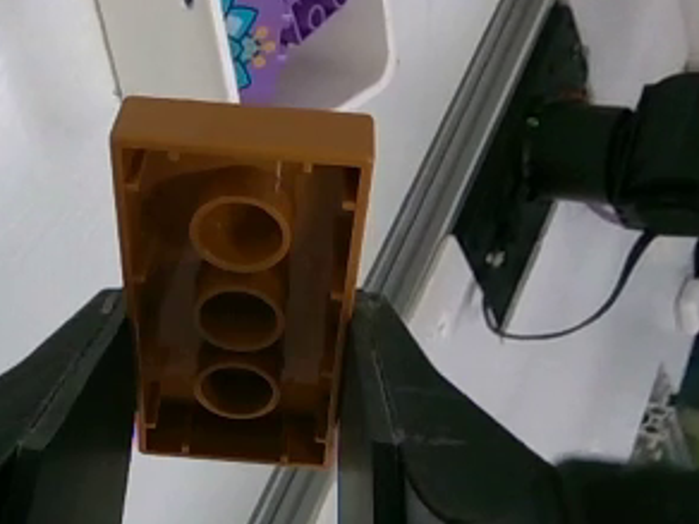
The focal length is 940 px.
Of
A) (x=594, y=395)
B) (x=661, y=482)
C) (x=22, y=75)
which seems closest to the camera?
(x=661, y=482)

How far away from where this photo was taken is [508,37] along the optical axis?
0.58 metres

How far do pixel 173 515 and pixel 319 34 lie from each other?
0.679 feet

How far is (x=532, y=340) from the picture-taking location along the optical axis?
0.69 m

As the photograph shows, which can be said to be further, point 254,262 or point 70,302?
point 70,302

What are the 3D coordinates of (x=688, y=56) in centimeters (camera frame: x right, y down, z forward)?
(31.4, -19.3, 90.1)

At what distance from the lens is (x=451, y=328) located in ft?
1.88

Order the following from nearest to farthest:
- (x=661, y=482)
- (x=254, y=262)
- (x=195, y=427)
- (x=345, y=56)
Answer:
(x=661, y=482)
(x=254, y=262)
(x=195, y=427)
(x=345, y=56)

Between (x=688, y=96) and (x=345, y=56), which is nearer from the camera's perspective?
(x=345, y=56)

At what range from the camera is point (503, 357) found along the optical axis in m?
0.65

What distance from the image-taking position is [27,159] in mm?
300

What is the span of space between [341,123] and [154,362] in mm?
50

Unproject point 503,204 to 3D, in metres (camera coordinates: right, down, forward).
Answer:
(0.094, -0.036, 0.594)

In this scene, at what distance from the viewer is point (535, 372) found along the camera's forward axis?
2.311 feet

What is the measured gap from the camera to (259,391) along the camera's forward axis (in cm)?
14.5

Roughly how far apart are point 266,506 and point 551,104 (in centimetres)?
31.7

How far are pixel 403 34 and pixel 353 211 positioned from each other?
38.5cm

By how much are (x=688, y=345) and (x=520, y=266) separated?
552mm

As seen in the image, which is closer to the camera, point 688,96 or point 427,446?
point 427,446

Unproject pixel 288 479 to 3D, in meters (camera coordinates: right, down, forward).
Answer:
(-0.031, 0.106, 0.465)

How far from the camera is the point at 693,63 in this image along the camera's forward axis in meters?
0.91

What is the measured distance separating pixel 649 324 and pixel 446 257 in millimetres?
471

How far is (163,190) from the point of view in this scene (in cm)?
12.2
